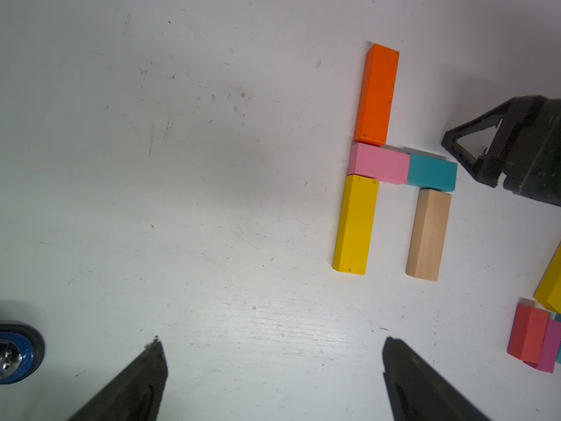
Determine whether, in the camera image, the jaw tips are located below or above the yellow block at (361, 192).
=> below
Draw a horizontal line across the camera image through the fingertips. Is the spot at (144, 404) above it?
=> no
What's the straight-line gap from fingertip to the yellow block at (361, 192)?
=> 17.4 centimeters
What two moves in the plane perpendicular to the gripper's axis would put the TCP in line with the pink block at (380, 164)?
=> 9.8 centimeters to the right / 2.2 centimeters up
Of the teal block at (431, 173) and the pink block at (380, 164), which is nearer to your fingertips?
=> the pink block
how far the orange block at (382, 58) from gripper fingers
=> 25.9 centimeters
